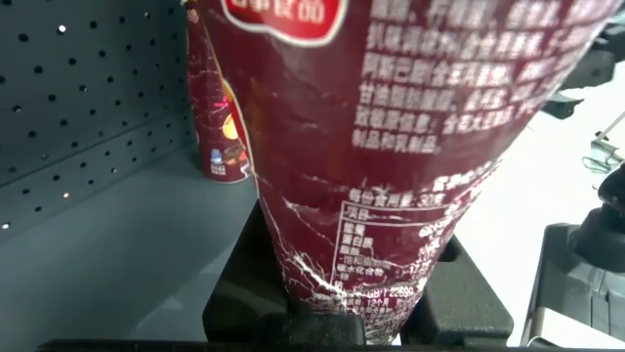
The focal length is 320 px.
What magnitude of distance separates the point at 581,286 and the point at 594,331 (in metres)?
0.073

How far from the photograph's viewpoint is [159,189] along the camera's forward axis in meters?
0.359

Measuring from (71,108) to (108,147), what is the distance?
5.5cm

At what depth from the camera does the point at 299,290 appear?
69 millimetres

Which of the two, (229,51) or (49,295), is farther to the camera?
(49,295)

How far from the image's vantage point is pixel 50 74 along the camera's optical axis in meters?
0.254

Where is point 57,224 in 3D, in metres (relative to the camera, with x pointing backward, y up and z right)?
(-0.305, -0.042, -0.247)

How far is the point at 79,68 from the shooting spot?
0.881 ft

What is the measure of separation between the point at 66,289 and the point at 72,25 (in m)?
0.213

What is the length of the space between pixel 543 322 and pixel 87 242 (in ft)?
1.780

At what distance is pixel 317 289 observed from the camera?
0.066 meters

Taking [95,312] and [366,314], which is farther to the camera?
[95,312]

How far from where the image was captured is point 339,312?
0.229 ft

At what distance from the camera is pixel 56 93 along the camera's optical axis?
0.863ft

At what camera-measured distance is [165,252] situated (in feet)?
1.003

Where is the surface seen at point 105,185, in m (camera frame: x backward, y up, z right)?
(-0.343, -0.005, -0.223)

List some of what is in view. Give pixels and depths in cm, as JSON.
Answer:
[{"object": "can", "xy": [392, 147], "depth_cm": 4.2}]

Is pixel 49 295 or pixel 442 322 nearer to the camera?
pixel 442 322
